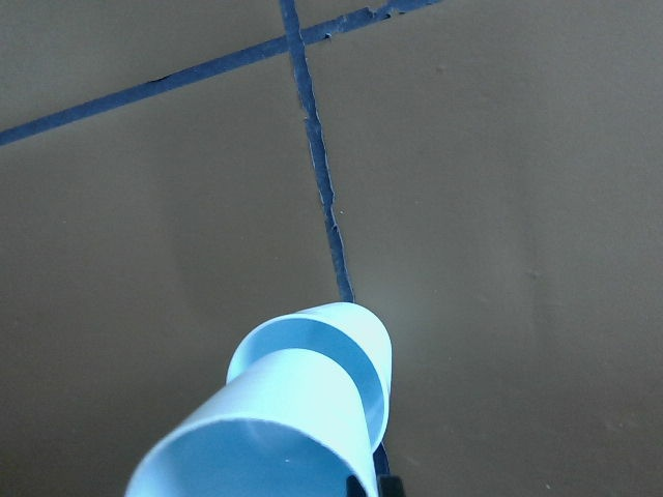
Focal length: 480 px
Operator: Check which of point column 89, row 478 and point column 315, row 200 is farther from the camera.
Robot: point column 89, row 478
Operator: So how far away from us is point column 435, row 366 in this picture? No need to be exact.
Robot: ~29 cm
Operator: What's the depth of point column 16, row 313 in this frame? No need to be exact.
Robot: ~36 cm
Operator: How far away from the viewer does point column 418, row 349 sit? No need to be exact.
Robot: ~29 cm
Operator: Depth comparison between point column 246, row 116 and point column 87, row 340: which is farther?
Robot: point column 87, row 340
Operator: How far is point column 246, row 116 from point column 89, row 478? No need to be exact.
Robot: ~29 cm
Operator: How far is it from point column 87, row 340 over to point column 418, row 349? No need to be exact.
Robot: ~24 cm
